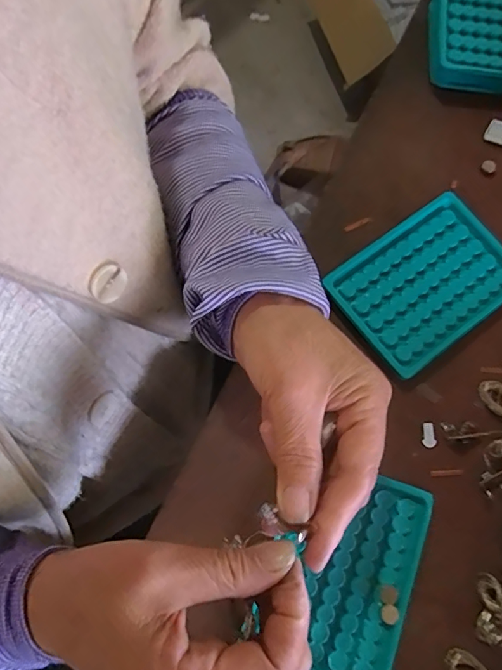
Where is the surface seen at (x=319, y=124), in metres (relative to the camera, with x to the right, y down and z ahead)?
(0.208, -0.621, 1.472)

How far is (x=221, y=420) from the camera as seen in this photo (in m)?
0.32

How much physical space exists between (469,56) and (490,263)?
0.632 ft

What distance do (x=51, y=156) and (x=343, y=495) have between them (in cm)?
20.6

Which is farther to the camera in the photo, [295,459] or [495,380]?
[495,380]

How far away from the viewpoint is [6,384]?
0.781ft

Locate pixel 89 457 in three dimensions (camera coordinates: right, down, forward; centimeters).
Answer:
(-11.3, 8.7, 31.9)

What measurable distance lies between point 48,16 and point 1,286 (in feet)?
0.37

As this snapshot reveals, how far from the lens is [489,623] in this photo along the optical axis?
27.2 centimetres

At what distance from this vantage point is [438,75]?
0.43m

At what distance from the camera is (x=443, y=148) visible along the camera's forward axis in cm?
41.6

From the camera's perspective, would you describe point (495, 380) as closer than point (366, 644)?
No

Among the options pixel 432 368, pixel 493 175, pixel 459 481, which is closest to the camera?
pixel 459 481

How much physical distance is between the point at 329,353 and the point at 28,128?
16.7 cm

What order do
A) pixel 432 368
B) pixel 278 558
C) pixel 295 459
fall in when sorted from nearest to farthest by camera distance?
pixel 278 558 < pixel 295 459 < pixel 432 368

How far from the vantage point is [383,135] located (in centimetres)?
42.1

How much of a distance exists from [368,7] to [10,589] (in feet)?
5.42

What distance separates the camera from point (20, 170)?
21.2 cm

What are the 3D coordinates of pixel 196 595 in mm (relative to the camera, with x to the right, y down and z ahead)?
(-23, 111, 187)

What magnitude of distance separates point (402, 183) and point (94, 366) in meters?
0.29

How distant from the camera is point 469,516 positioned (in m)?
0.30

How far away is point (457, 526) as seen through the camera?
0.990 ft

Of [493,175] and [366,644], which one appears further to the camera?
[493,175]
